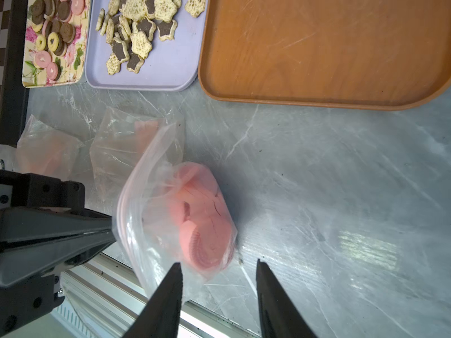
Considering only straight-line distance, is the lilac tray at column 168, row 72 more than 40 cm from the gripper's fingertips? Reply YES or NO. NO
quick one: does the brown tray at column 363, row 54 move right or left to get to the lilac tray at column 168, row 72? left
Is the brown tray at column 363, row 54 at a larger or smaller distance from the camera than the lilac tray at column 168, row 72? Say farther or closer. closer
